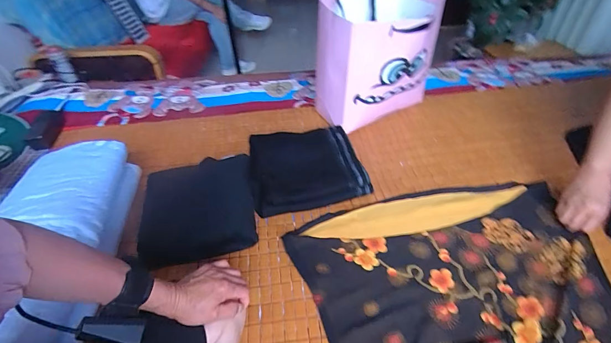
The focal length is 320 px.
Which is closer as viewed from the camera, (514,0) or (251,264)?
(251,264)

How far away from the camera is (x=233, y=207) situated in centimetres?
69.4

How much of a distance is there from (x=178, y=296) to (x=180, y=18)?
2.557 m

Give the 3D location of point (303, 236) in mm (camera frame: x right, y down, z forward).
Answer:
(-5, 138, 681)

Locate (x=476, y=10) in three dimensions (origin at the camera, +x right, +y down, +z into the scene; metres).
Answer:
(0.990, -0.932, 1.859)

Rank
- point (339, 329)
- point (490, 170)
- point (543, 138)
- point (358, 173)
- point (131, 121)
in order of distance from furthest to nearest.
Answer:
point (131, 121) → point (543, 138) → point (490, 170) → point (358, 173) → point (339, 329)

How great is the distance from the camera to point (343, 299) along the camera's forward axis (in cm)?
58.8

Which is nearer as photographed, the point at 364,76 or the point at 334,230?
the point at 334,230

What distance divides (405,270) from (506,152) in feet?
1.631

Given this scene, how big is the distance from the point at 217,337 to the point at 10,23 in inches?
80.83

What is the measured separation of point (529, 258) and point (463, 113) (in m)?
0.481

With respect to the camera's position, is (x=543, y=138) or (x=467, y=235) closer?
(x=467, y=235)

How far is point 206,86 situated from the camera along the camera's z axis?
1197 mm

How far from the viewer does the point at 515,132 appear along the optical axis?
95.0 cm

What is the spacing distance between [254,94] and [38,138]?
65.0cm

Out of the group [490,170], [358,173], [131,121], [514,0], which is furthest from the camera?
[514,0]

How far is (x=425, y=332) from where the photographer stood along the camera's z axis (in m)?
0.538

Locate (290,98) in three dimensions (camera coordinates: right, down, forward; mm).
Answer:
(-50, -249, 1099)

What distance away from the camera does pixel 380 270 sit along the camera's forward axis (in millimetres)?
633

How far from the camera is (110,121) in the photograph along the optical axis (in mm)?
1045

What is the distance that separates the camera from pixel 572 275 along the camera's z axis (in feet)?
1.996

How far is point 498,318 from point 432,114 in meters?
0.583

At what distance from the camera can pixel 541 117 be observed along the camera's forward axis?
99.5cm
